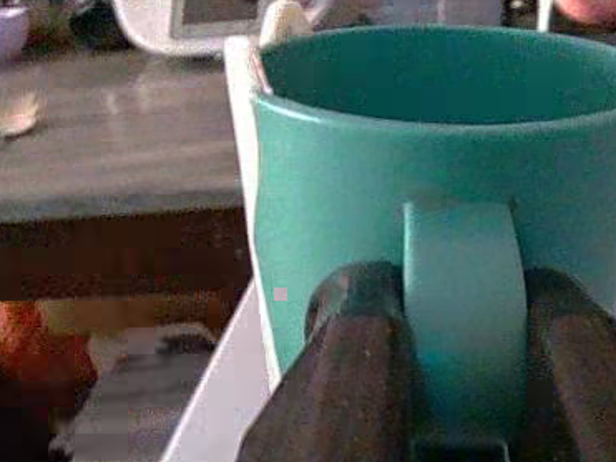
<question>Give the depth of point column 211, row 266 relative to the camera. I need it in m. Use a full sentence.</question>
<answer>The distance between the lens and point column 211, row 266 is 0.498 metres.</answer>
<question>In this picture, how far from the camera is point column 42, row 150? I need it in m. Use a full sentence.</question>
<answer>The depth of point column 42, row 150 is 0.570 metres.</answer>
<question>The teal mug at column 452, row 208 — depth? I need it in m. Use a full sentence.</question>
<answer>From the lens, the teal mug at column 452, row 208 is about 0.090 metres away.</answer>
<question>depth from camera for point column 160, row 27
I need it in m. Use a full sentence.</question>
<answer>As far as I can tell, point column 160, row 27 is 0.827 metres from the camera.</answer>
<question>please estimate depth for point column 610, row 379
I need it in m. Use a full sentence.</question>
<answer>Looking through the camera, point column 610, row 379 is about 0.063 metres away.</answer>
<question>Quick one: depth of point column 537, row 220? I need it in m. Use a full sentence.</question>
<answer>Seen from the camera, point column 537, row 220 lies at a depth of 0.095 metres.</answer>
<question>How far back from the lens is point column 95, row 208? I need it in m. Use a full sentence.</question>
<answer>Relative to the camera, point column 95, row 208 sits at a depth of 0.475 metres.</answer>
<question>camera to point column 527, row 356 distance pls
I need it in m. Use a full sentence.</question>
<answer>Seen from the camera, point column 527, row 356 lies at a depth of 0.073 metres.</answer>
